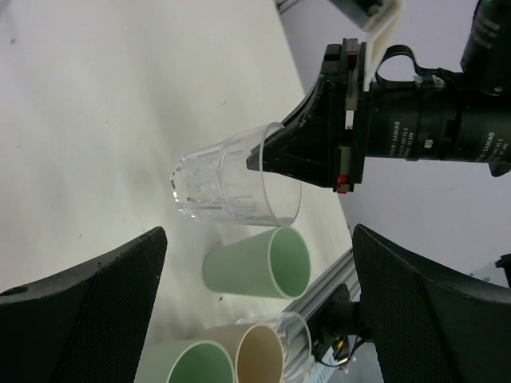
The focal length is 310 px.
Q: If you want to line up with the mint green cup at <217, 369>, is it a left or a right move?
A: I'd say left.
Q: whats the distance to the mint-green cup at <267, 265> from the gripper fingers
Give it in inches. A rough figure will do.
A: Looks like 8 inches.
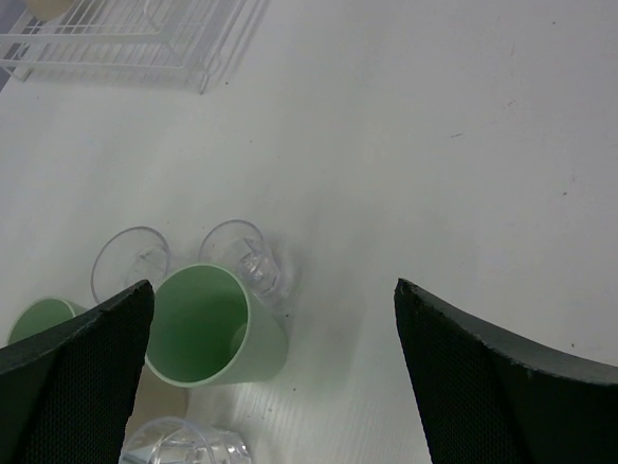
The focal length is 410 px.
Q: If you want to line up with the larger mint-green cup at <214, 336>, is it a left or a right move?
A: I'd say left.
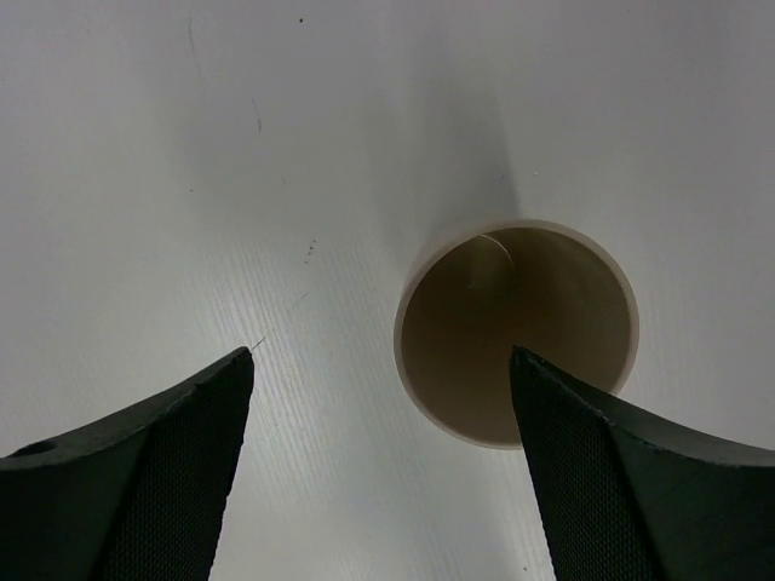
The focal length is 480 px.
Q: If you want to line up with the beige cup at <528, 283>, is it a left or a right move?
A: I'd say right.
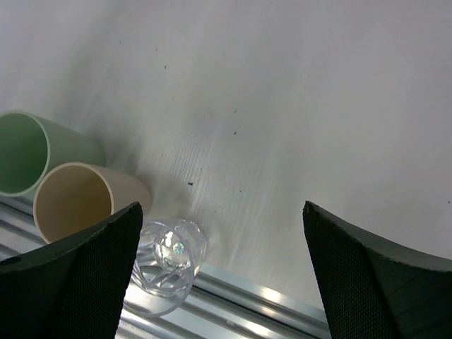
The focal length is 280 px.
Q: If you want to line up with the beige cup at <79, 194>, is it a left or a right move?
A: I'd say left.
